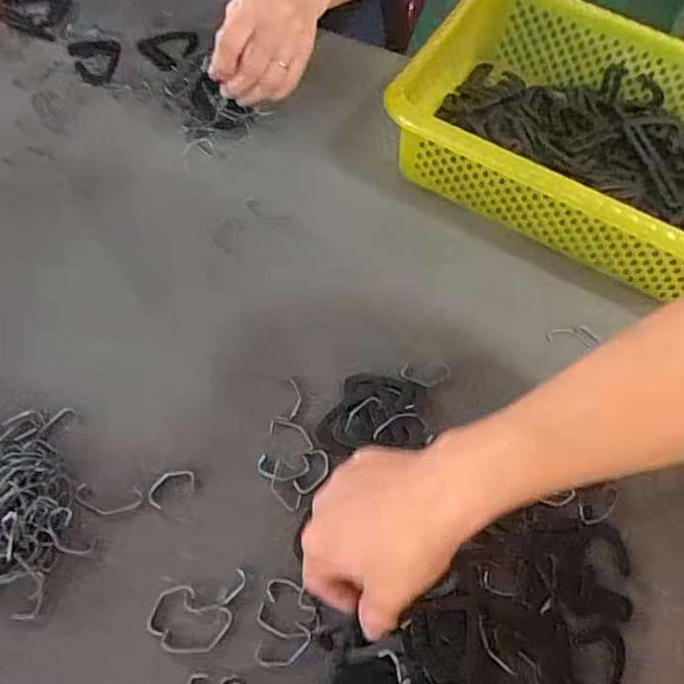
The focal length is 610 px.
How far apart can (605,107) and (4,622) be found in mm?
663

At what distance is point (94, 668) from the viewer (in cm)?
35.2

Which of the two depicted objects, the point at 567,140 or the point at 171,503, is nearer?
the point at 171,503

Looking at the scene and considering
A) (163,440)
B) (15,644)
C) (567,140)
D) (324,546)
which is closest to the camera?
(324,546)

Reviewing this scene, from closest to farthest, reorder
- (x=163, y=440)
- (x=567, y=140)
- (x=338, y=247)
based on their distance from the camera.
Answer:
(x=163, y=440)
(x=338, y=247)
(x=567, y=140)

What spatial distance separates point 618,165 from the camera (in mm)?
575

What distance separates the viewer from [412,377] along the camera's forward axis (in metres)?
0.468

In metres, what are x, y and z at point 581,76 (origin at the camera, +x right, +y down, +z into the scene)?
(0.249, -0.275, 0.630)

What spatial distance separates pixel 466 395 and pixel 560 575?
13.8cm

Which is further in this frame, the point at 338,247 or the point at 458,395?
the point at 338,247

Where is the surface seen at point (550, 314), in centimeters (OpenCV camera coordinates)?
(17.6, -2.3, 51.1)

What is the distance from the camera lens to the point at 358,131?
58.1 cm

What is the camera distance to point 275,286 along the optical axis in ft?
1.641

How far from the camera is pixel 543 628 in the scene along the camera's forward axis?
389 millimetres

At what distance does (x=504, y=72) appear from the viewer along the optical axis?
654mm

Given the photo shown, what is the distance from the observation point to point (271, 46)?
18.27 inches

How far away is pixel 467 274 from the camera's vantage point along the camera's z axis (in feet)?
1.715

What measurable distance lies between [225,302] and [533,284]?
10.38 inches

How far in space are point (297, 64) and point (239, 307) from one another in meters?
0.200

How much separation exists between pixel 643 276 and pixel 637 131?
17.6cm

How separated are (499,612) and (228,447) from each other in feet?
0.690

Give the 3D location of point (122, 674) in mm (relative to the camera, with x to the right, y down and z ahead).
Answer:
(-128, 194, 352)

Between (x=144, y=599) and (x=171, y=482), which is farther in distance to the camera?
(x=171, y=482)
